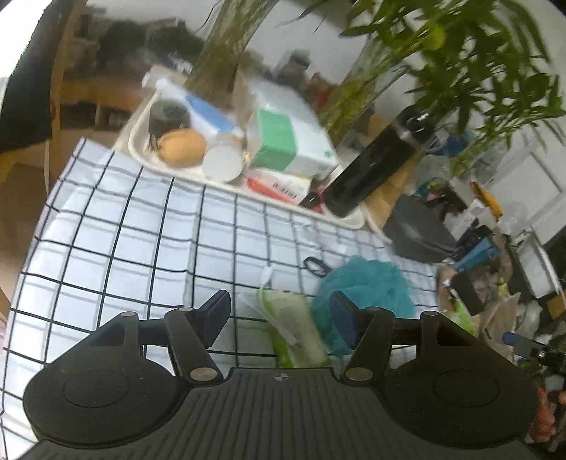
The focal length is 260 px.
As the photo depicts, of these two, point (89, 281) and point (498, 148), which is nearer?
point (89, 281)

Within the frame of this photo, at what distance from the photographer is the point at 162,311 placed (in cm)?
22.5

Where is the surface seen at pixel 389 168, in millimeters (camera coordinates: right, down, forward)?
(177, -110, 394)

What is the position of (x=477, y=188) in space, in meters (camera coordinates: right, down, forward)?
(0.686, -0.167, 0.718)

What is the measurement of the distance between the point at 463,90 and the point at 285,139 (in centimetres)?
44.2

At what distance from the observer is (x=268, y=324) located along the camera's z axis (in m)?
0.281

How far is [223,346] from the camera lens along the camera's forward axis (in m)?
0.238

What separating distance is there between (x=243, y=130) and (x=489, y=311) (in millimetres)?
769

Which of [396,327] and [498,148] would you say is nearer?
[396,327]

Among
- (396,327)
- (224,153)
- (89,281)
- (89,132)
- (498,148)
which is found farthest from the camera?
(498,148)

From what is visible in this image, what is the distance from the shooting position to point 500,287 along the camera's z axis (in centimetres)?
54.8

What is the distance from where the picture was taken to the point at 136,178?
287 millimetres

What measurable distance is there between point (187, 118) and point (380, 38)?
1.179 ft

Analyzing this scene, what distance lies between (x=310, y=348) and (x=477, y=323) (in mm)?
579

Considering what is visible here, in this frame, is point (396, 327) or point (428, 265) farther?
point (428, 265)

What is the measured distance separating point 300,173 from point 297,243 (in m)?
0.111

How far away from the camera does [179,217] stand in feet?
0.973

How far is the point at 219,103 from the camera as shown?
0.407m

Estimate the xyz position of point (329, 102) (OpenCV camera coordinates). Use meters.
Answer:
(0.095, -0.262, 0.464)

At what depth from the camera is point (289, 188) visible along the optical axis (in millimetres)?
398

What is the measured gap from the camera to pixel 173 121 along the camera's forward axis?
319 millimetres

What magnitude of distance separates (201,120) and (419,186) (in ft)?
1.906

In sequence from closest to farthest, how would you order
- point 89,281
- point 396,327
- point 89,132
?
point 396,327, point 89,281, point 89,132
